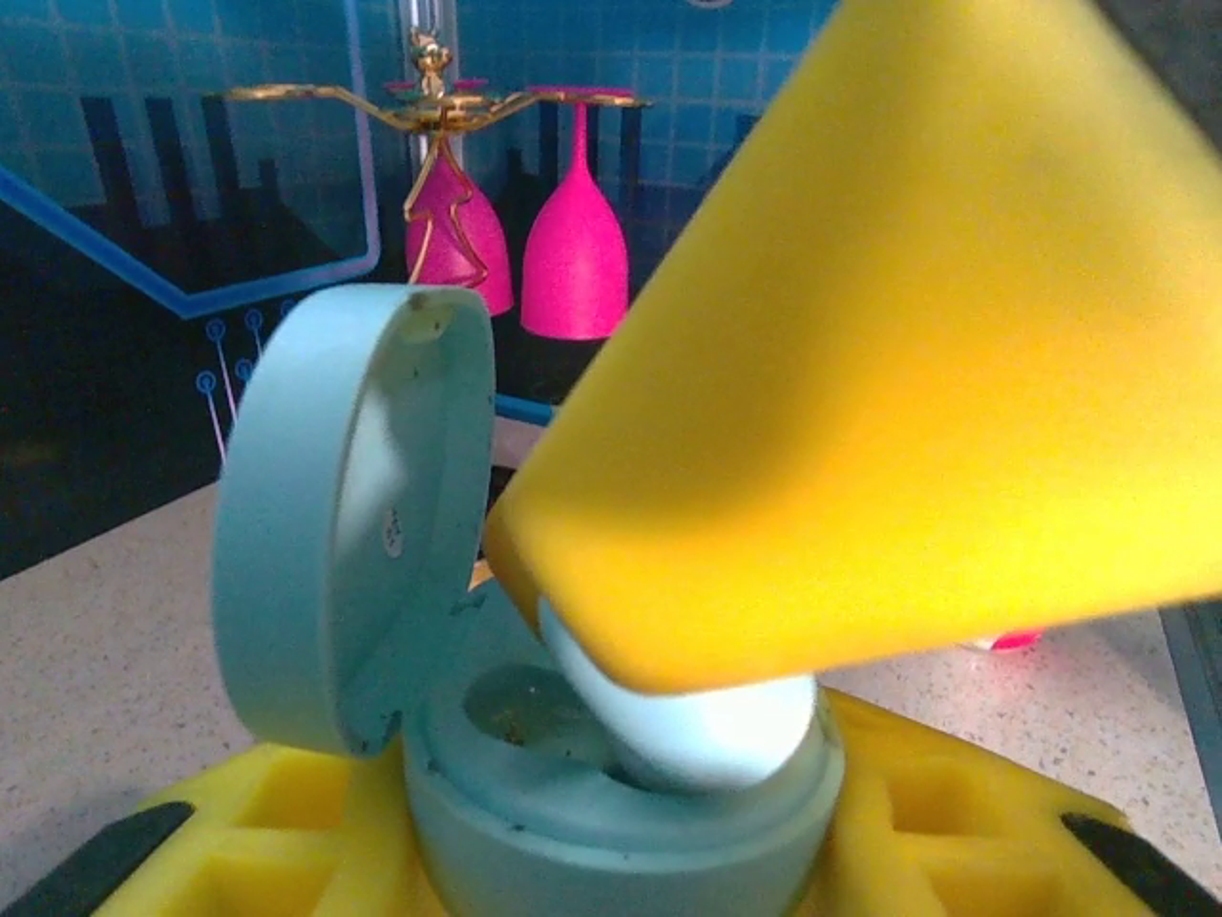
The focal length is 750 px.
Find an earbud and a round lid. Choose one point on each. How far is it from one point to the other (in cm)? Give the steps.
Earbud: at (722, 740), depth ≈ 5.1 cm
Round lid: at (308, 574), depth ≈ 4.6 cm
Gap in the image plane ≈ 2.9 cm
Depth gap = 5.1 - 4.6 = 0.5 cm
Distance = sqrt(gap in the image plane^2 + depth gap^2) = sqrt(2.9^2 + 0.5^2) = 2.9 cm
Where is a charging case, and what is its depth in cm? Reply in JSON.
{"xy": [358, 644], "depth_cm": 6.5}
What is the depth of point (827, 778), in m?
0.060
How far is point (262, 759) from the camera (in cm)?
6.5
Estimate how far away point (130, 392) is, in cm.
55.1
